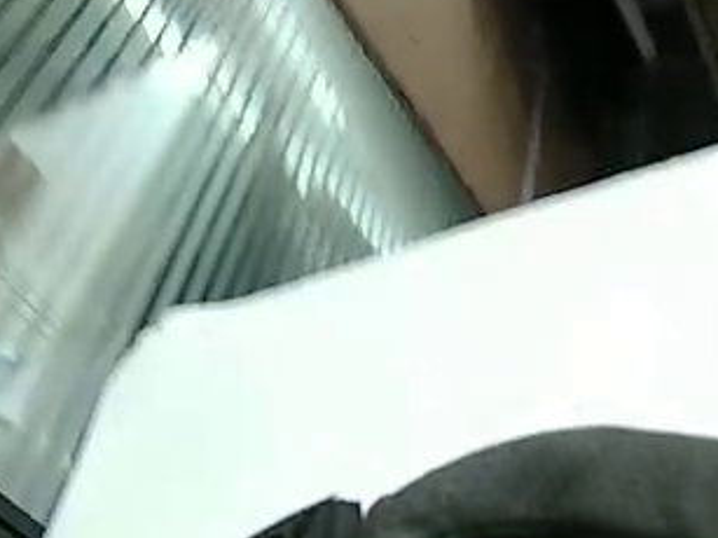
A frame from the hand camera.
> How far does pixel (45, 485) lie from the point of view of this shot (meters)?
0.924 m
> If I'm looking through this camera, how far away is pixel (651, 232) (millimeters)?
547 mm
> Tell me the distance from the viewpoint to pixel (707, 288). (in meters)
0.496 m
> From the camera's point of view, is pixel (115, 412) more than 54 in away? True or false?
false
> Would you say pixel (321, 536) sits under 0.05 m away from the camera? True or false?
false
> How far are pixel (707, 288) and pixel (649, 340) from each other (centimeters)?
3.8 cm
